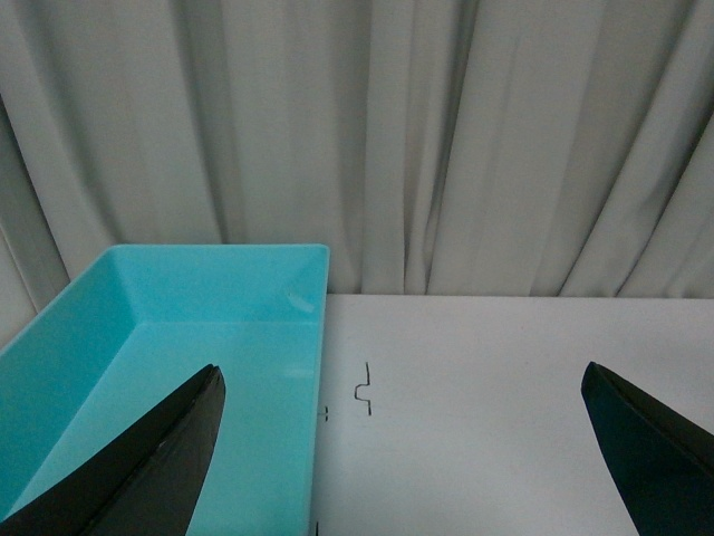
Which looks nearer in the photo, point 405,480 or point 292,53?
point 405,480

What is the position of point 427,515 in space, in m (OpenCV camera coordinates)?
(0.053, 0.180, 0.331)

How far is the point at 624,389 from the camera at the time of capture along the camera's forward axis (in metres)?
0.089

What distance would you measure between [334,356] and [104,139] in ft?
1.105

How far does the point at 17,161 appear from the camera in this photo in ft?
1.558

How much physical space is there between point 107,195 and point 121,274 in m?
0.095

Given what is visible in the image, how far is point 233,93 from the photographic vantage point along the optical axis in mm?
438

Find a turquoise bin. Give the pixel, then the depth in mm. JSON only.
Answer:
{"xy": [145, 369], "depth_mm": 459}

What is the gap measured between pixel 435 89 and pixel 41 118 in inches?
15.38

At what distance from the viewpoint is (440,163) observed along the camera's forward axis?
0.487 m

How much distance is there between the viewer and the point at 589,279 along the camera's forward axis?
0.570 meters

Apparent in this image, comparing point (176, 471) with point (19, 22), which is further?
point (19, 22)

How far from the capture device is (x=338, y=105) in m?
0.451

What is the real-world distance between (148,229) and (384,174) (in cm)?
28.7

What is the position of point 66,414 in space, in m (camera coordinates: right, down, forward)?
(-0.260, 0.126, 0.395)

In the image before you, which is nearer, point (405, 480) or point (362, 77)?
point (405, 480)

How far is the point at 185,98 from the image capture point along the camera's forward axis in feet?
1.418

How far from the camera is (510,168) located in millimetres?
470
